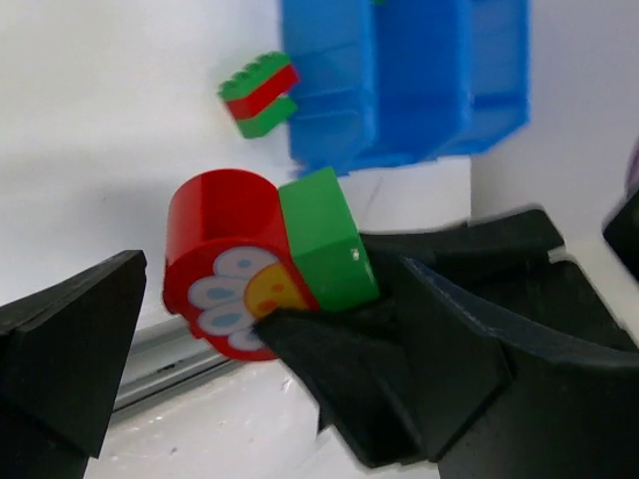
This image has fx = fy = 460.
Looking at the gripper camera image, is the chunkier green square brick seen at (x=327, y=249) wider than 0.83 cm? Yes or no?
yes
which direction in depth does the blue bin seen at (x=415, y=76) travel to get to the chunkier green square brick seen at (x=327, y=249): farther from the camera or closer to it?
closer
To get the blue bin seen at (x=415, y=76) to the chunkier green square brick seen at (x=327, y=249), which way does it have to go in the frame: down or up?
down
